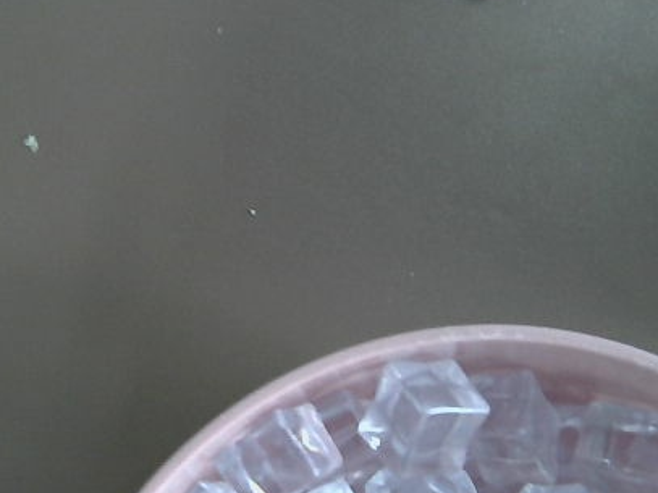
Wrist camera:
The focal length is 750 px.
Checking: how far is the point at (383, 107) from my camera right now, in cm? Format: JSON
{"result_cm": 27.8}
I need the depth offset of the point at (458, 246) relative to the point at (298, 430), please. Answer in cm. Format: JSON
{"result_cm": 8.6}
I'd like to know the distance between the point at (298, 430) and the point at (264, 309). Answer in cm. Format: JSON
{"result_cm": 8.4}
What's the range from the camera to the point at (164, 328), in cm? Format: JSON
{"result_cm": 26.2}
